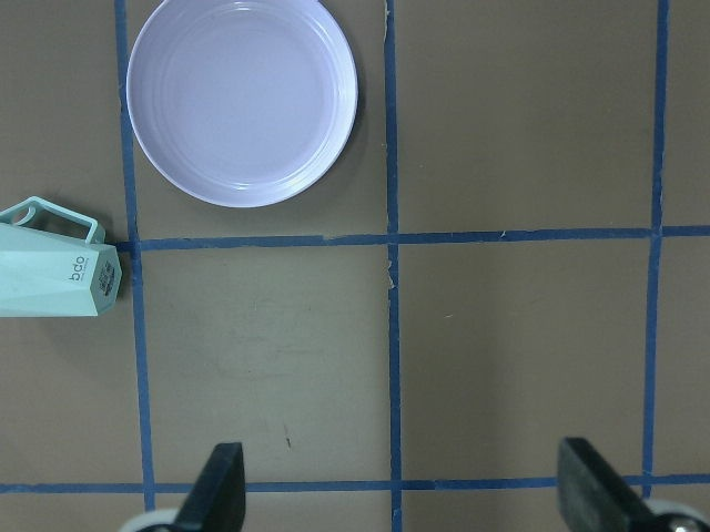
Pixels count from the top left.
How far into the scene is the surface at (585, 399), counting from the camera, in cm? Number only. 48.7
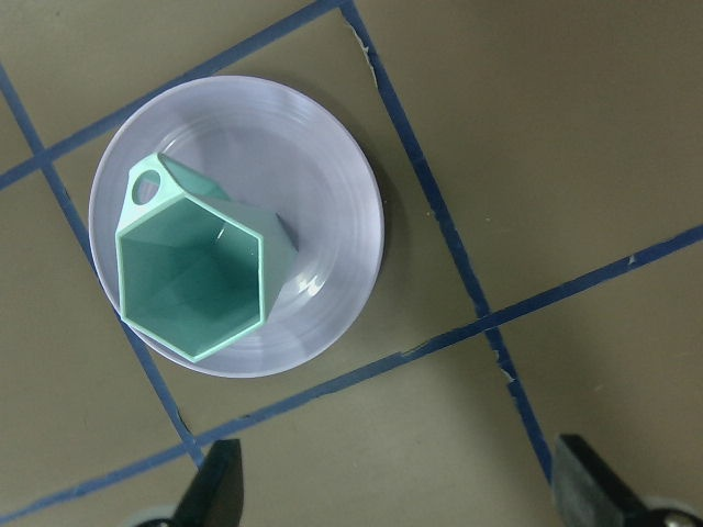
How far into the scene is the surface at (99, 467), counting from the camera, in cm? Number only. 40.2
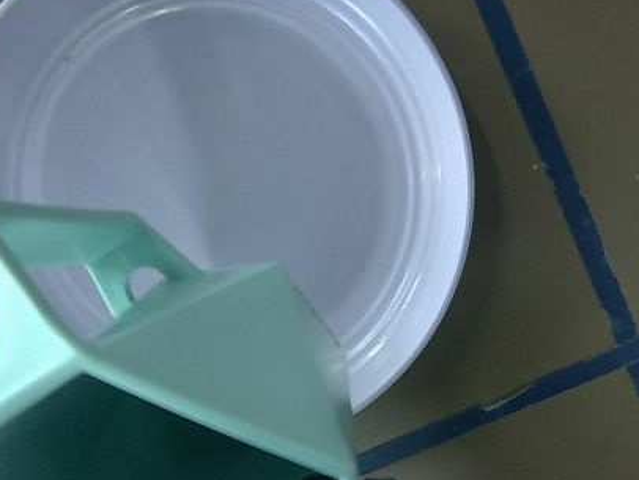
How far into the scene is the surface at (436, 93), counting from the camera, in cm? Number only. 26.5
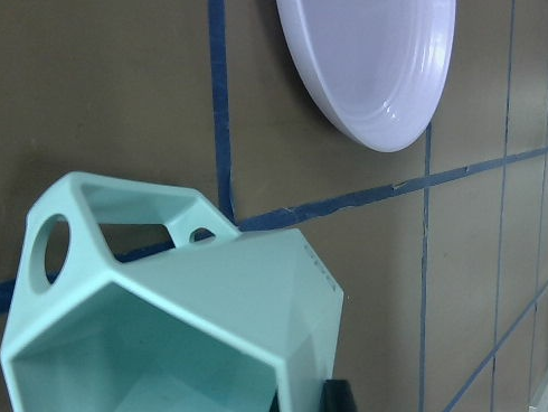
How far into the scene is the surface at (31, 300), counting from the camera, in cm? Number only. 14.1
